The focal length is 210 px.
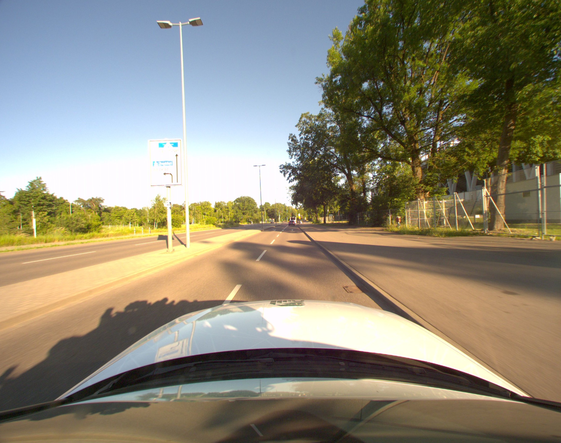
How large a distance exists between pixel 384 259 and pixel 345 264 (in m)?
1.32

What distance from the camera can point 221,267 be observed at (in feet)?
22.7

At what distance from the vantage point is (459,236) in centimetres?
1158

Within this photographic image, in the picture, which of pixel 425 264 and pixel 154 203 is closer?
pixel 425 264

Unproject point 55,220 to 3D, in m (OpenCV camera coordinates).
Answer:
(-25.31, 0.06, 23.19)

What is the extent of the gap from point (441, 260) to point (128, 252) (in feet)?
44.8

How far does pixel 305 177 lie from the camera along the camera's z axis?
1585 inches

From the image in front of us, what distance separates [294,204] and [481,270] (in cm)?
4384

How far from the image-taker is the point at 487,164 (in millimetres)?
17258

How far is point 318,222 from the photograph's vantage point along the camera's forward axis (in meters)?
61.1

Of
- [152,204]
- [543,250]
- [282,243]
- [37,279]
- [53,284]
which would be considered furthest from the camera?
[152,204]

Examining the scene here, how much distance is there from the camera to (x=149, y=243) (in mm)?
15711

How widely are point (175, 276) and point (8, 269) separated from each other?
6.68 m

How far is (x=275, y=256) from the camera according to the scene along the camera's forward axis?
30.3 feet

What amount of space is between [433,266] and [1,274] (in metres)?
12.9

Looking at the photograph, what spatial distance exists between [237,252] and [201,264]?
249 centimetres

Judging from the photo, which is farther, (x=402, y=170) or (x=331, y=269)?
(x=402, y=170)

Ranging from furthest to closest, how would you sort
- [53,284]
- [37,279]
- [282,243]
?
[282,243], [37,279], [53,284]

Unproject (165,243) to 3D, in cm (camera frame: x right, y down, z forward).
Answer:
(-885, 167, 1565)

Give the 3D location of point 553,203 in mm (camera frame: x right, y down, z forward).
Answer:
(19337, -1209, 15072)

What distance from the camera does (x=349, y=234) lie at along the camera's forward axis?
687 inches

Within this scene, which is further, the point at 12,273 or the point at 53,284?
the point at 12,273

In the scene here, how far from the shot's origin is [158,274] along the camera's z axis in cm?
609
